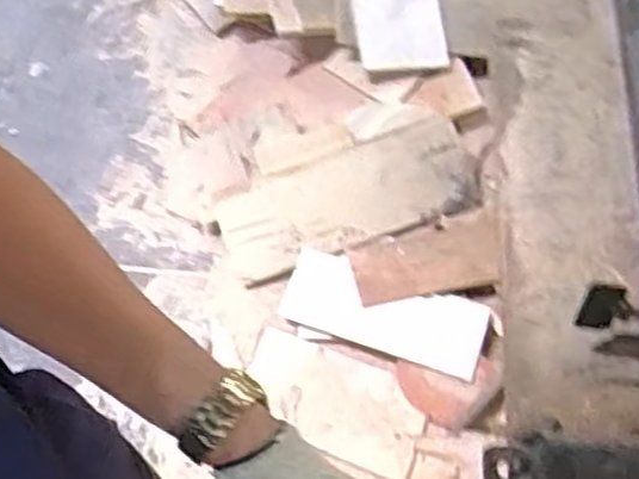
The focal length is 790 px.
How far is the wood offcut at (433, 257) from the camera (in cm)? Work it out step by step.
Edge pixels: (357, 287), (502, 241)
Physical size ≈ 28.1 cm
Size in the image = √((502 − 357)² + (287 − 241)²) = 152 px
Depth = focal length × physical size ÷ size in the image = 790 × 28.1 ÷ 152 = 146.0 cm
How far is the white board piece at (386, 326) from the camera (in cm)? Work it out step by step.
Edge pixels: (287, 281), (482, 347)
Physical size ≈ 37.0 cm
Size in the image = √((482 − 287)² + (347 − 281)²) = 206 px
Depth = focal length × physical size ÷ size in the image = 790 × 37.0 ÷ 206 = 141.9 cm
